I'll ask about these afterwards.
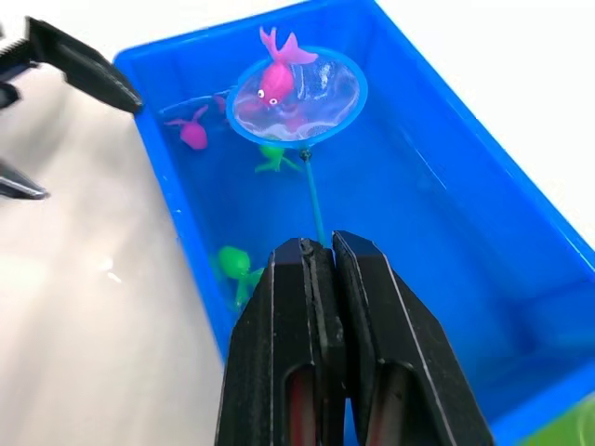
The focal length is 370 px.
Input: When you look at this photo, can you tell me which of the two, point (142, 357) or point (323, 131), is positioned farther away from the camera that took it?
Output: point (142, 357)
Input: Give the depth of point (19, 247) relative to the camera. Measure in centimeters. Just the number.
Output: 27.6
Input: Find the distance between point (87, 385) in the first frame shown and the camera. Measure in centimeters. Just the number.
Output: 23.4
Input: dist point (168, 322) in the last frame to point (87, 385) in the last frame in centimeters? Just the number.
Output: 6.0
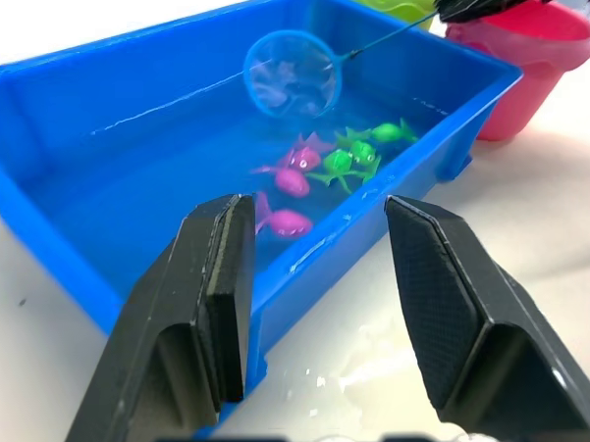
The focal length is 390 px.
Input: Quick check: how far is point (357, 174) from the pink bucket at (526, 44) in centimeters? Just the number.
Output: 15.4
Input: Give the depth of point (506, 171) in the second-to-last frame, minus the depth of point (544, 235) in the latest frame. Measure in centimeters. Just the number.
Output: -6.1
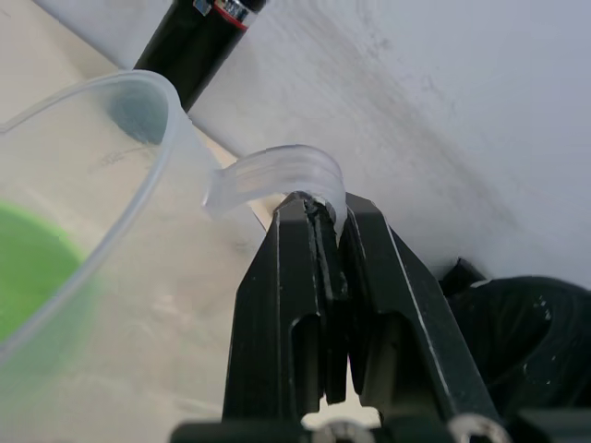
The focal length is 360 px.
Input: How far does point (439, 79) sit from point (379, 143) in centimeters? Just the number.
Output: 14.0
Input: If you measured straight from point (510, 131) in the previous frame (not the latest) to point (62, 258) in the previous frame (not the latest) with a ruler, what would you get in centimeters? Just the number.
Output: 34.1
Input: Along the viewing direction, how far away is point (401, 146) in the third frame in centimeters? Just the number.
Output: 66.1
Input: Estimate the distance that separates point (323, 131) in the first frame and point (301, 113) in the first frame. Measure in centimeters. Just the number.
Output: 1.9
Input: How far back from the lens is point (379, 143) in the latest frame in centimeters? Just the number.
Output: 65.8
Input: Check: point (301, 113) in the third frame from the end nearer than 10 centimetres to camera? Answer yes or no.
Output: No.
